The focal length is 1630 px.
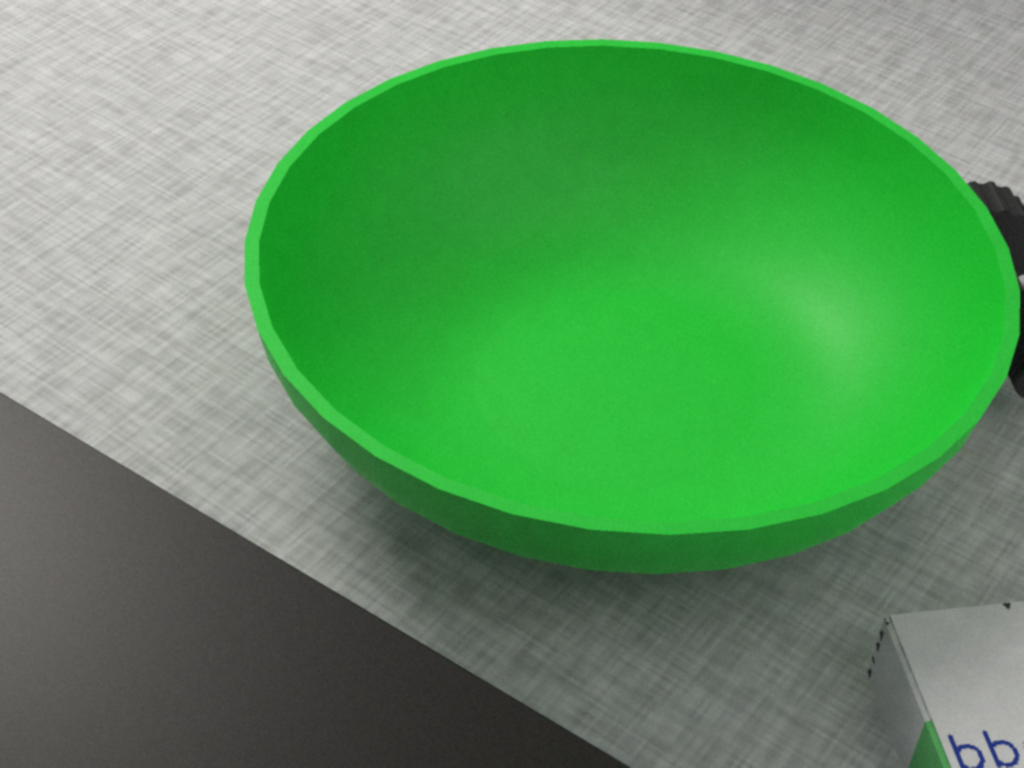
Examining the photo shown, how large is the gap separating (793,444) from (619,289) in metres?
0.063

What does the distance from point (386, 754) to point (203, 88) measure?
0.259m

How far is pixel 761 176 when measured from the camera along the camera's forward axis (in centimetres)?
40.5

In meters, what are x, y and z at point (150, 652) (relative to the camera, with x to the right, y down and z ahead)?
(-0.060, 0.044, 0.269)

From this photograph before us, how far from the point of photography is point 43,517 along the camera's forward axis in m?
0.290

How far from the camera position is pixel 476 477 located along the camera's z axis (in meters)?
0.351

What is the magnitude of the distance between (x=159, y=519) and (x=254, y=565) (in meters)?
0.021

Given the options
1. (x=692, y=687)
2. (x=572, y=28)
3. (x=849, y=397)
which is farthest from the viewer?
(x=572, y=28)

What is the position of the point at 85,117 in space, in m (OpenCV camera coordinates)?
(-0.118, -0.073, 0.450)

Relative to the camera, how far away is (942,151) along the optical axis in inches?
17.86

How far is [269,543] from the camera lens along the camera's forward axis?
341 millimetres

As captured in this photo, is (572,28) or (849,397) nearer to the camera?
(849,397)

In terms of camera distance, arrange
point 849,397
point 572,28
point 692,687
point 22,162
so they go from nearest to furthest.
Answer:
point 692,687 < point 849,397 < point 22,162 < point 572,28

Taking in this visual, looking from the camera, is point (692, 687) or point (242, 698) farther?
point (692, 687)

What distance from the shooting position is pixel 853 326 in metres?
0.381

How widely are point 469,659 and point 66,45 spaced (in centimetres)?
24.9

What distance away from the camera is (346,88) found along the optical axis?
0.465m

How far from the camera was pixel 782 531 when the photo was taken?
0.294 meters

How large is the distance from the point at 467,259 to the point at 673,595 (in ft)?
0.350

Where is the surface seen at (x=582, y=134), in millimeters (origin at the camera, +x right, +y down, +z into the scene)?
(18, -63, 412)

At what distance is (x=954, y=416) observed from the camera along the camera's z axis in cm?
33.3

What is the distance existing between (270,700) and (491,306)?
0.150m

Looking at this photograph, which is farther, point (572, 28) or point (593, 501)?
point (572, 28)
